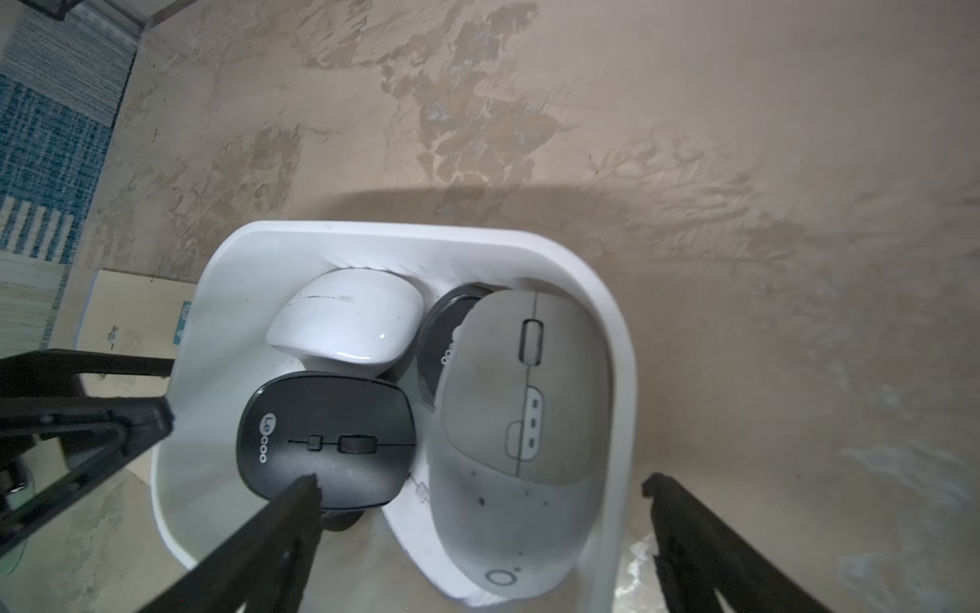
Q1. How far would the fingers have to move in a straight line to touch the grey mouse at pixel (520, 424)?
A1. 2.7 centimetres

Q2. From the jaws, how far left or right is the black mouse at pixel (323, 435)?
A2. left by 7.5 centimetres

Q3. How far forward along the gripper's axis does the white mouse at pixel (344, 317) sit relative to the gripper's fingertips?
A3. 10.2 centimetres

Q4. How far sideways must you move the gripper to be aligned with the white mouse at pixel (344, 317)?
A4. left by 7.8 centimetres

